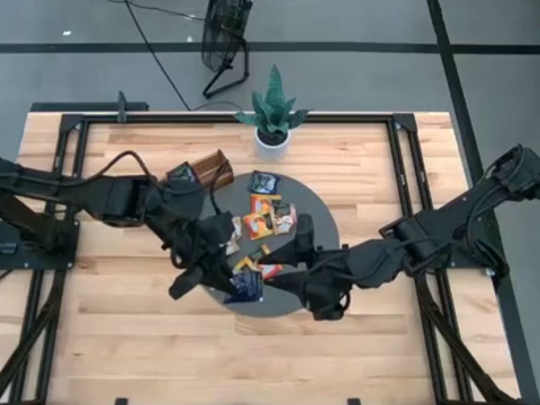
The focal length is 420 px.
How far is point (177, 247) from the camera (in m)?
0.670
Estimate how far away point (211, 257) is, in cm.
71.0
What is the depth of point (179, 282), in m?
0.610
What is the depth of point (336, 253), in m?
0.653
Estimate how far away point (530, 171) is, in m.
0.679
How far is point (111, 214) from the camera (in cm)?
63.2
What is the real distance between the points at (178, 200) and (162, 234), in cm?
9.5
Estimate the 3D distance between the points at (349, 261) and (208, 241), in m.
0.217
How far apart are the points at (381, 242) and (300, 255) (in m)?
0.129
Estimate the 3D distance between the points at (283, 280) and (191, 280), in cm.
17.6
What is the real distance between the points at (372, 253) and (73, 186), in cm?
44.9
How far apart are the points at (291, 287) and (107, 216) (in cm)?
31.6
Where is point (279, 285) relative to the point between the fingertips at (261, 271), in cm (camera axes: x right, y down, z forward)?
3.0, 2.2, -0.7
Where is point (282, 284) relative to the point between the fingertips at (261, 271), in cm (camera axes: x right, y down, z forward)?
3.5, 2.1, -0.6
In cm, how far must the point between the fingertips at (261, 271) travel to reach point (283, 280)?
4.1
